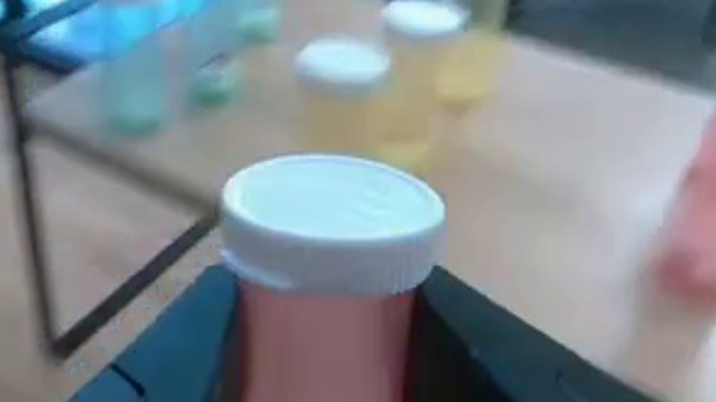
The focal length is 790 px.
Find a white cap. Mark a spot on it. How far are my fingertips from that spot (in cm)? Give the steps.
Where the fingertips would meet: at (326, 295), depth ≈ 10.9 cm
White cap: at (334, 220), depth ≈ 9.4 cm
Ahead = object depth - fingertip depth = 9.4 - 10.9 = -1.5 cm
Right of the fingertips ≈ 0.0 cm
Down from the fingertips ≈ -1.1 cm
Distance = sqrt(ahead^2 + right^2 + down^2) = sqrt((-1.5)^2 + 0.0^2 + (-1.1)^2) = 1.9 cm
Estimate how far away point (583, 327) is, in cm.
23.5
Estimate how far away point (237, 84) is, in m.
0.344
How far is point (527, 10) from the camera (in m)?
2.890
